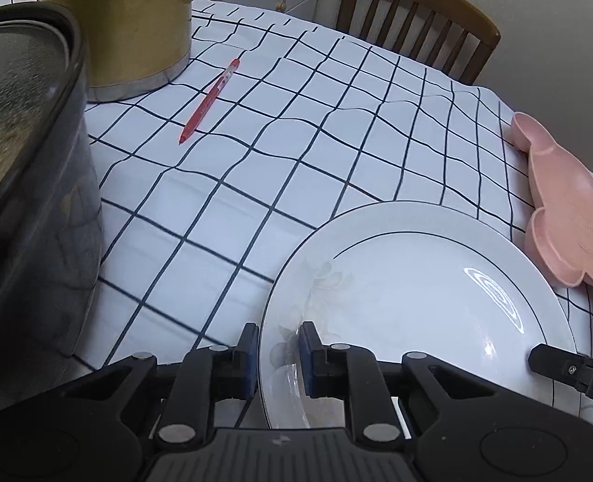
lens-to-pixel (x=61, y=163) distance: 0.089 m
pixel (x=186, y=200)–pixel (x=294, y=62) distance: 0.214 m
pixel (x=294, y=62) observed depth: 0.340 m
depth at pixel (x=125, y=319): 0.176 m
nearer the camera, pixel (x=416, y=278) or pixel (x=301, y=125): pixel (x=416, y=278)
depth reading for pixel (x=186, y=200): 0.224 m
